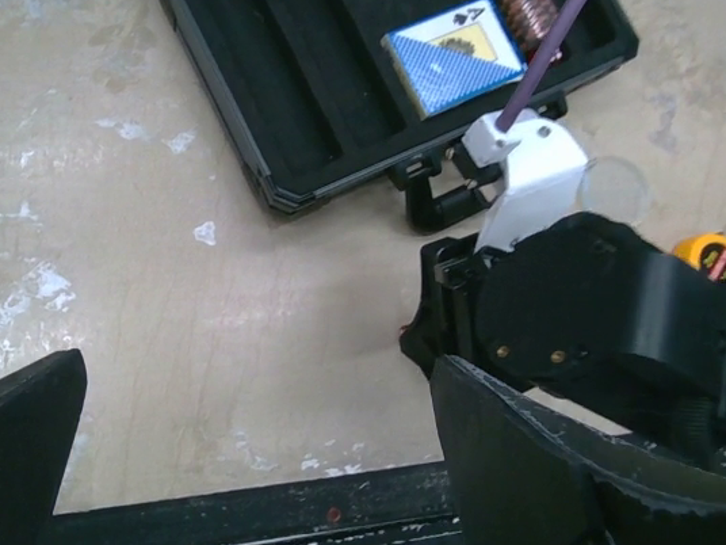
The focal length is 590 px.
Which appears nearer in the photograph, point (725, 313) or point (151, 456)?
point (725, 313)

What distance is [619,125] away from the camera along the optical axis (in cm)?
54.6

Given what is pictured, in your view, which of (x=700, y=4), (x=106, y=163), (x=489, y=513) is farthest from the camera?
(x=700, y=4)

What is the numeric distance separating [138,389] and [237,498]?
101mm

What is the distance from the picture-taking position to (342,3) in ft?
1.36

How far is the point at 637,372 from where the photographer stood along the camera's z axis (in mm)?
207

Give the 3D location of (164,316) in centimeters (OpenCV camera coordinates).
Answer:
(-13.8, 3.1, 39.2)

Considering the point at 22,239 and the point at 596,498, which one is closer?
the point at 596,498

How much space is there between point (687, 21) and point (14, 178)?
61.0 cm

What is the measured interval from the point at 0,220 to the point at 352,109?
258mm

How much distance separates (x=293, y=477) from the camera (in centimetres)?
40.8

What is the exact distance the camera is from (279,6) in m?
0.40

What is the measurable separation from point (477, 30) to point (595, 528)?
1.364 ft

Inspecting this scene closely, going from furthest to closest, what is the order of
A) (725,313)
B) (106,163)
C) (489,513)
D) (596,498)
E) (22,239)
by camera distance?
(106,163) > (22,239) > (725,313) > (489,513) > (596,498)

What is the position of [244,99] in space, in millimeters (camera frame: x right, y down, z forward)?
(-79, -114, 379)

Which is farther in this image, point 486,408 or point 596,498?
point 486,408

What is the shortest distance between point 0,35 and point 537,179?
14.58 inches

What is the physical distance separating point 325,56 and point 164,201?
0.16 m

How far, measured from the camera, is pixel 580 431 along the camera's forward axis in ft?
0.32

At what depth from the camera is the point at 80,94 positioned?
0.39 metres

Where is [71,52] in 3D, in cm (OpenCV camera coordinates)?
(-21.1, -15.9, 39.5)

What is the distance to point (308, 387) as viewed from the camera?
0.42m

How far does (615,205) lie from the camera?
0.53 metres
